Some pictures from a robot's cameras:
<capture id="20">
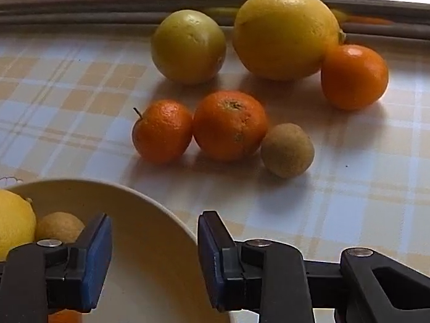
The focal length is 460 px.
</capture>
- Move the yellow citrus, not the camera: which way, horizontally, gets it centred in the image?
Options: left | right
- left
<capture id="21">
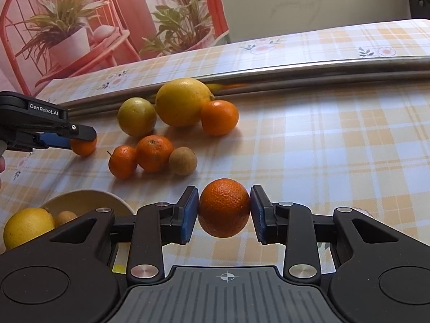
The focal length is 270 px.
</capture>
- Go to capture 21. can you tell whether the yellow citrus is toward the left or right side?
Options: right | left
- left
